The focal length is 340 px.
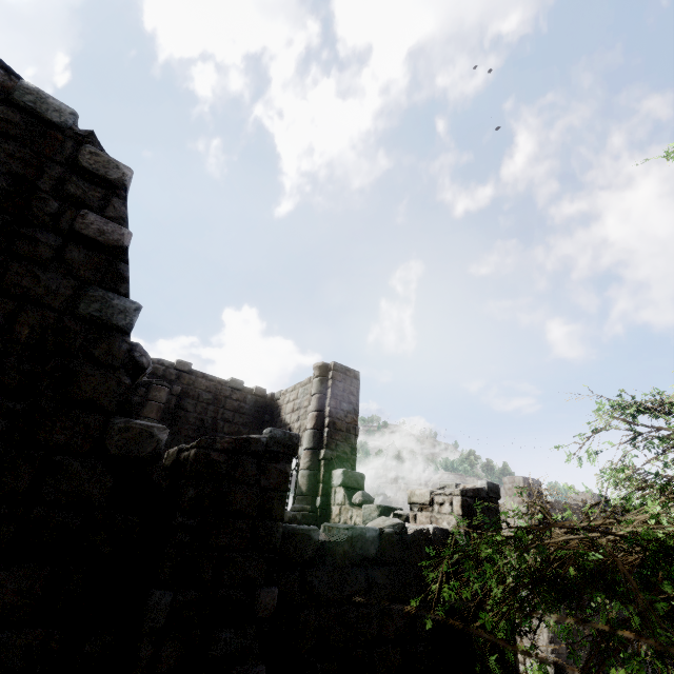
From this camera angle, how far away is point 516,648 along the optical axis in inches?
18.5

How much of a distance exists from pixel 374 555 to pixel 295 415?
325 inches

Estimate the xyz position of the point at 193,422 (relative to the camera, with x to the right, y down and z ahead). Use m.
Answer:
(-5.61, 3.35, 13.14)

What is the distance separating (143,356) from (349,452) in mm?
8093

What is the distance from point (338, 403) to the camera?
11391 mm

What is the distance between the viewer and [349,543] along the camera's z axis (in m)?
5.05

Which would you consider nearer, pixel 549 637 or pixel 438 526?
pixel 438 526

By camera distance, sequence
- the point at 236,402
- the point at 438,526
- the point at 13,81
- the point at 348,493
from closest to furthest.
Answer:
the point at 13,81
the point at 438,526
the point at 348,493
the point at 236,402

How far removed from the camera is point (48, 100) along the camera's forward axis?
176 inches

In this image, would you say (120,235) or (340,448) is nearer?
(120,235)

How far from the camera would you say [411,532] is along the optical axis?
640 cm

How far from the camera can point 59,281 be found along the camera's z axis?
3.94 meters

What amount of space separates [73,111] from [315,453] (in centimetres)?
947

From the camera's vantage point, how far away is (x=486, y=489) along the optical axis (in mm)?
6906

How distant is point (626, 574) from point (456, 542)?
17.9 ft

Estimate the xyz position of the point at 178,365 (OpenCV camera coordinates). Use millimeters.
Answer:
(-6312, 1153, 13422)

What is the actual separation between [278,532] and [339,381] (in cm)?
769

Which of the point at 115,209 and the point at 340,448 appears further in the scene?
the point at 340,448

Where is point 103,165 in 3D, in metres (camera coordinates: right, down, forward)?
(-3.22, -2.36, 4.65)

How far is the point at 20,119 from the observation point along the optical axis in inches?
167

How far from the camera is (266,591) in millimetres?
3836

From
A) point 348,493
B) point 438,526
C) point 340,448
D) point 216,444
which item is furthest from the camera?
point 340,448

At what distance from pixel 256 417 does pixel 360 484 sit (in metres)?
6.51
